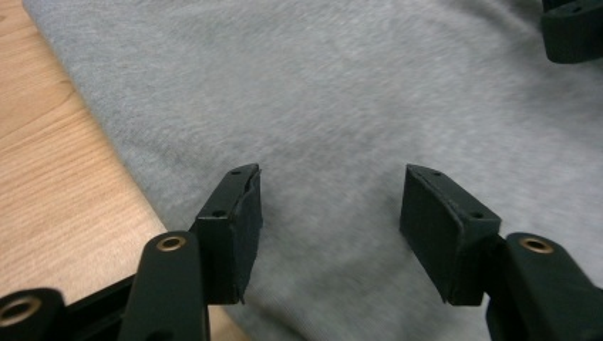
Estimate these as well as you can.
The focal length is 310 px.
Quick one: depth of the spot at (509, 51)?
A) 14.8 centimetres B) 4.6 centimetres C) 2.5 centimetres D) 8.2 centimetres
A) 14.8 centimetres
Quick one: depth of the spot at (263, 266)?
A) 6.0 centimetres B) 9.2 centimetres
B) 9.2 centimetres
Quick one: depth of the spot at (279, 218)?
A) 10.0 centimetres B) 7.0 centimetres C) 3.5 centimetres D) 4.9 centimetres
A) 10.0 centimetres
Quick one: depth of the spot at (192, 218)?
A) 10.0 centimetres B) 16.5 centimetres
A) 10.0 centimetres
